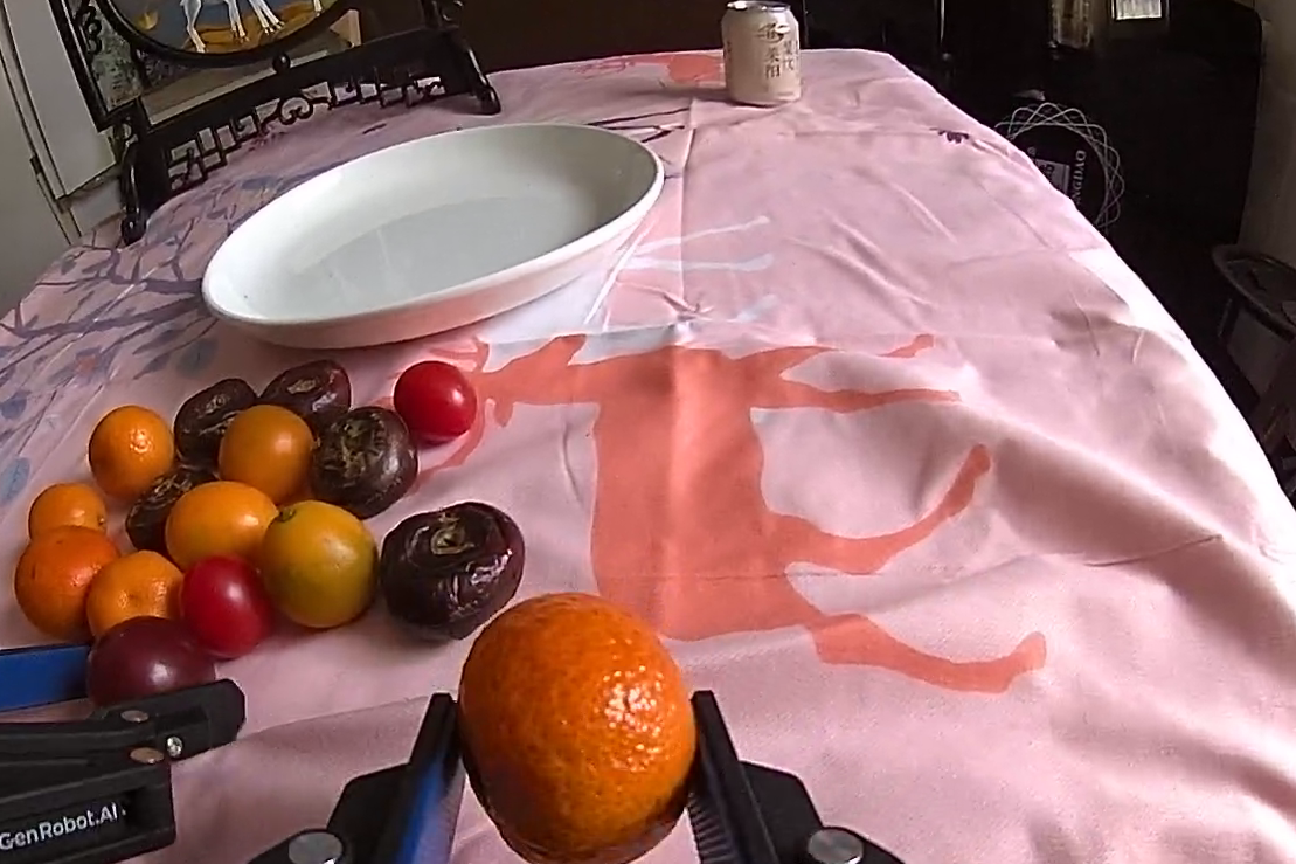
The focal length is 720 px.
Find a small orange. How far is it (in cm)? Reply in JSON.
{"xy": [577, 731], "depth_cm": 9.7}
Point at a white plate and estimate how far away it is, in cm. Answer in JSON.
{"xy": [428, 235], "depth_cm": 38.1}
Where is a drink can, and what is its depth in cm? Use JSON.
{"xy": [760, 29], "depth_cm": 45.6}
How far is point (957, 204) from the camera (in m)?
0.33
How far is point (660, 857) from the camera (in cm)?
14.2
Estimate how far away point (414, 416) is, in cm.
24.9
